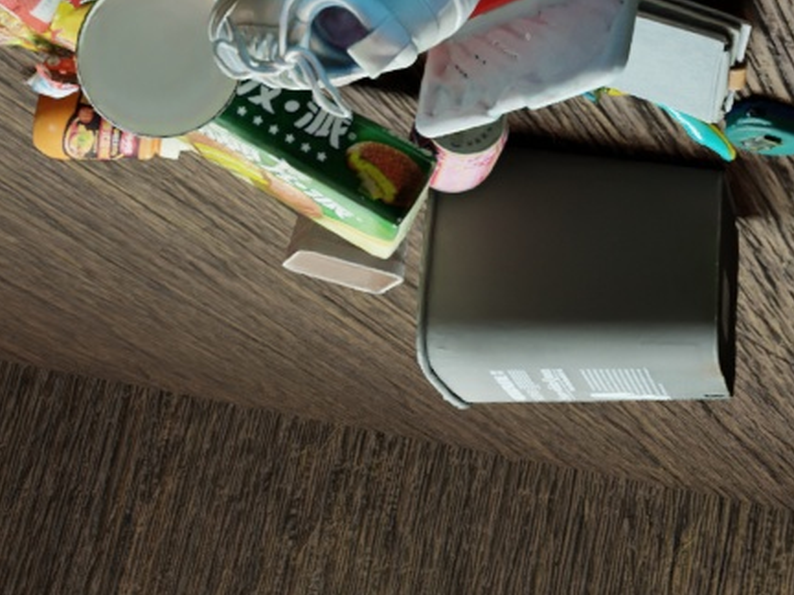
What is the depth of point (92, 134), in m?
1.450
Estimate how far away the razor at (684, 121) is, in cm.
113.9
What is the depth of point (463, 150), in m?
1.199
